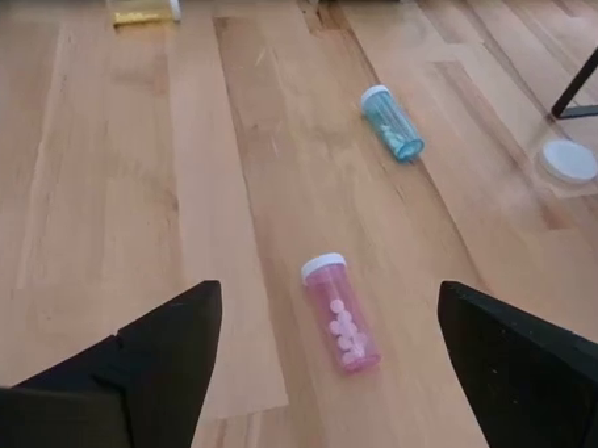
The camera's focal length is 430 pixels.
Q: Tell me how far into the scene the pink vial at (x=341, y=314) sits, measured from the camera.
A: 9.5 inches from the camera.
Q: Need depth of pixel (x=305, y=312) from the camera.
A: Estimated at 9.7 inches.
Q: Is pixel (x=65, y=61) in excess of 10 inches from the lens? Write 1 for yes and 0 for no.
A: 1
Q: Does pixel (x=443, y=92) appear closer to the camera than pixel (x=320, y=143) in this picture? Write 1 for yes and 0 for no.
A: 0
